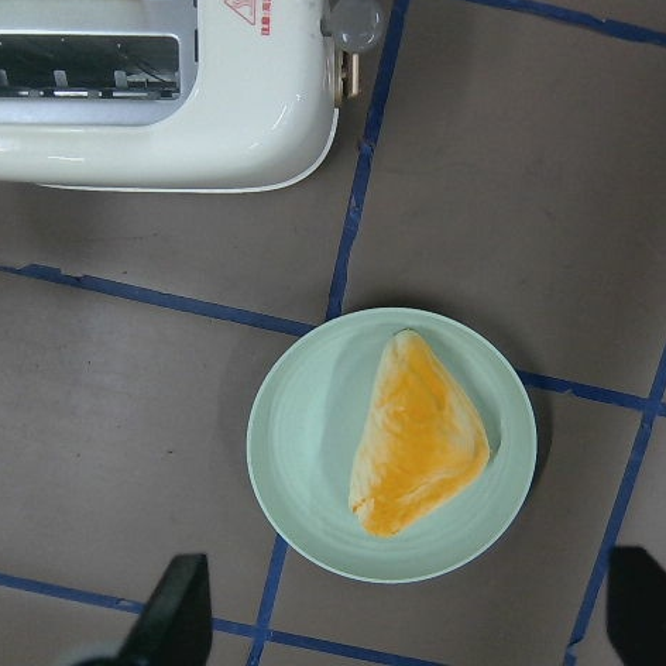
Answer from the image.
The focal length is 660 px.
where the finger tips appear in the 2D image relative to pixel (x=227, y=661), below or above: above
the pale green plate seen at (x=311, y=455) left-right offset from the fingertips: left: 2 inches
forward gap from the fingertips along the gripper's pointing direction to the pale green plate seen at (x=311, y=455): 12 inches
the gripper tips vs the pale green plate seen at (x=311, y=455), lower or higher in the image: lower
